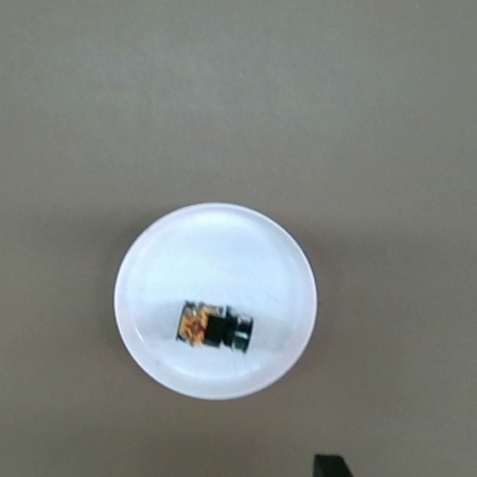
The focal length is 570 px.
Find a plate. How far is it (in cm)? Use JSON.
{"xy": [211, 254], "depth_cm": 52.7}
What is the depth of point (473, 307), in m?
0.529
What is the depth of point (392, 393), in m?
0.547
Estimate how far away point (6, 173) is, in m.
0.524
